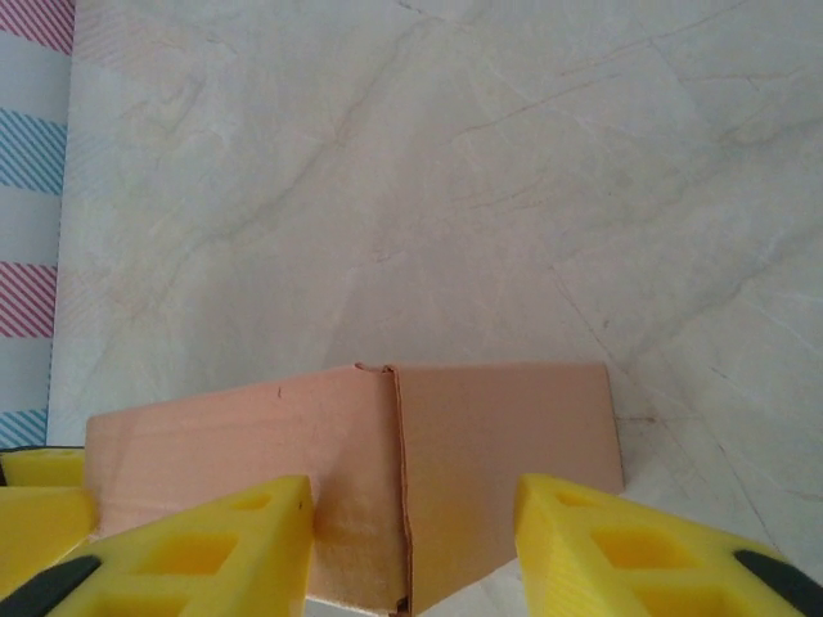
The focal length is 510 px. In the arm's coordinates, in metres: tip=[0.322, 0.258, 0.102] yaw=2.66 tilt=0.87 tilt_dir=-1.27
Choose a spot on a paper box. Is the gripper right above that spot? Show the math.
Paper box: at (489, 437)
Going straight down, the gripper lands at: (413, 500)
Offset right in the picture ~ 0.005 m
Offset up in the picture ~ 0.009 m
Picture right, in the arm's axes = (cos(yaw), sin(yaw)) = (cos(2.66), sin(2.66)) = (-0.886, 0.463)
Picture up, in the arm's axes = (-sin(yaw), cos(yaw)) = (-0.463, -0.886)
Move = offset right * picture right + offset up * picture up = 0.005 * (-0.886, 0.463) + 0.009 * (-0.463, -0.886) = (-0.009, -0.006) m
Target = tip + move = (0.322, 0.258) + (-0.009, -0.006) = (0.313, 0.252) m
Distance to move = sqrt((-0.009)**2 + (-0.006)**2) = 0.011 m
Lined up (within 0.02 m)? 0.011 < 0.02, so yes
